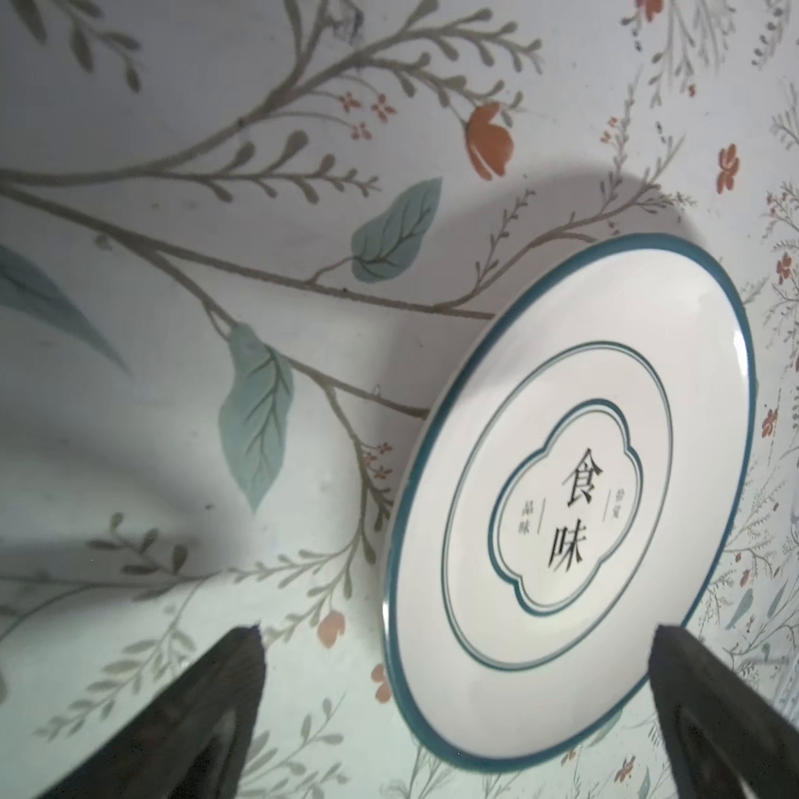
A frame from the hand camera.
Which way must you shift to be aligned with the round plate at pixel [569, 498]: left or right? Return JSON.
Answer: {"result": "right"}
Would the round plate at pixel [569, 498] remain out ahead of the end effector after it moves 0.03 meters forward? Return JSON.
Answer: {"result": true}
